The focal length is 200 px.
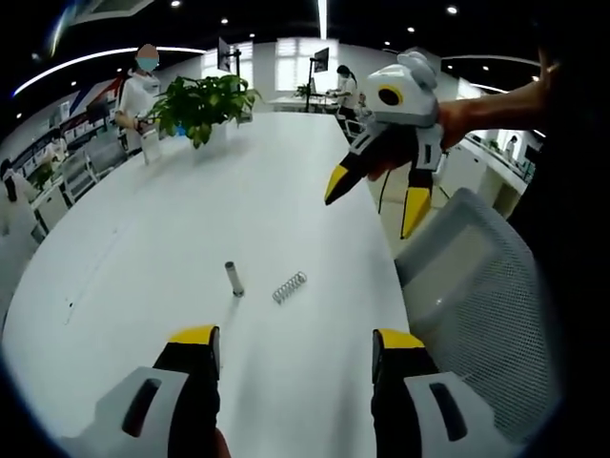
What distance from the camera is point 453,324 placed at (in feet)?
0.701

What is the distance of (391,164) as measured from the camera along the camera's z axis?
0.223 metres

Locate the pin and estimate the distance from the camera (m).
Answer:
[233, 279], 0.228 m

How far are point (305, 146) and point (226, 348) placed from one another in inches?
28.35

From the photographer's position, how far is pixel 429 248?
25.8 cm

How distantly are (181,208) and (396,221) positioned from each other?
170.3 cm

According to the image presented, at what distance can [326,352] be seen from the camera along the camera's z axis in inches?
7.82

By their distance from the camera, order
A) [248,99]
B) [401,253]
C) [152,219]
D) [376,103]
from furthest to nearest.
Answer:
[248,99] → [152,219] → [401,253] → [376,103]

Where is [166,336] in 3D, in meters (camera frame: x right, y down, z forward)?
(-0.171, 0.126, 0.193)

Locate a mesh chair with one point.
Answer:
(477, 277)

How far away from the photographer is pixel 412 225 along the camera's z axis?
15.0 cm

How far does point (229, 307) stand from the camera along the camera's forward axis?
9.28 inches

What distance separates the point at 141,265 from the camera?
0.271 meters

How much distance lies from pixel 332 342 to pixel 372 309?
70mm

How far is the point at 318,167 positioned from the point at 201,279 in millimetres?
447

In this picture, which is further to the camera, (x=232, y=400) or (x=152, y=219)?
(x=152, y=219)

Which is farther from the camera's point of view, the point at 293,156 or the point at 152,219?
the point at 293,156

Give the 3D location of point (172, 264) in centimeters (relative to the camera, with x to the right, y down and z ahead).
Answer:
(-20.7, 4.5, 28.0)

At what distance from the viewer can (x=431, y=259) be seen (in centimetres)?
25.7
